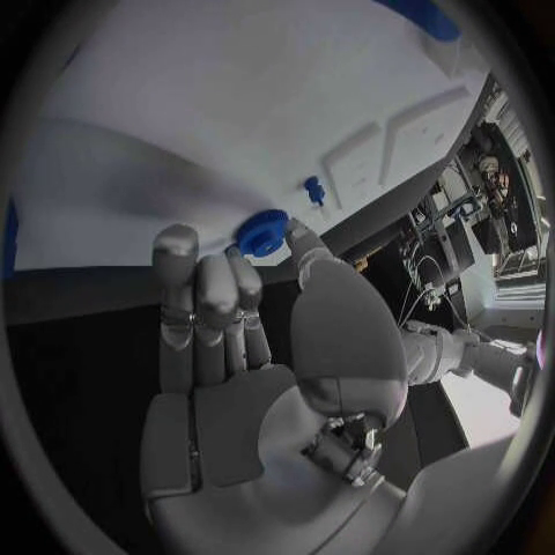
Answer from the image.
### what is distance of the spot at 186,211 to the camera
(in mm)
96

### If I'm looking through this camera, how far away is the spot at 184,214, in mm?
97

### Along the viewing direction, how far away is the spot at 229,138, in mm?
61

### What is the depth value of the spot at 275,193, in mm?
123

### what is distance of the spot at 364,174 to the camera
(in mm)
130

### Which is farther away in this picture, the spot at 235,198 or the spot at 150,214?
spot at 235,198

